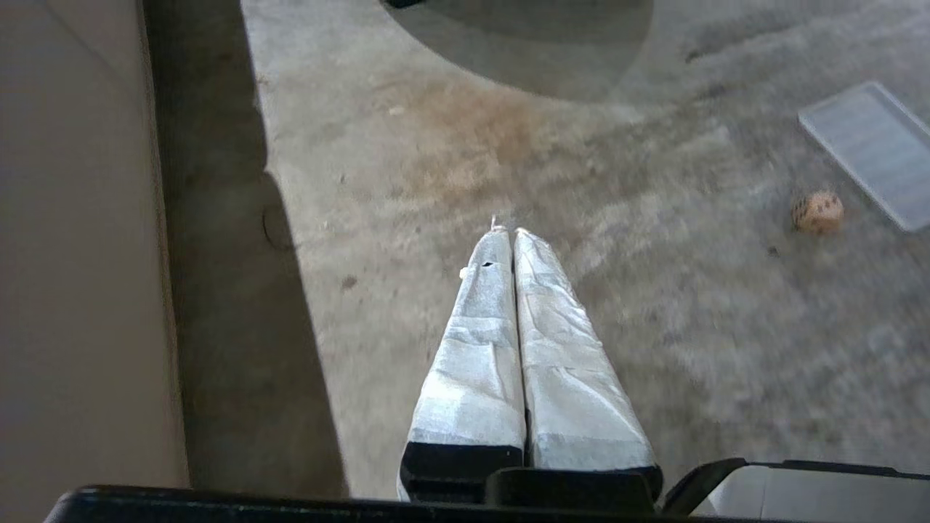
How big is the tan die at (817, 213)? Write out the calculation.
True size: about 6.7 cm
Opposite edges: (812, 192), (822, 233)
Size in pixels = sqrt((822 - 812)^2 + (233 - 192)^2) = 42 px
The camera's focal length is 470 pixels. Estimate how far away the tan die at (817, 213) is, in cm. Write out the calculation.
Depth = focal length * true size / size in pixels = 470 * 6.7 / 42 = 75.0 cm
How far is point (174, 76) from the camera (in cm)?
92.5
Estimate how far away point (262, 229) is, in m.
0.79
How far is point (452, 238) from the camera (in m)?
0.77
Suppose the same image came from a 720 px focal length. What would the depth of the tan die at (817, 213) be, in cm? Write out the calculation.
Depth = focal length * true size / size in pixels = 720 * 6.7 / 42 = 114.9 cm
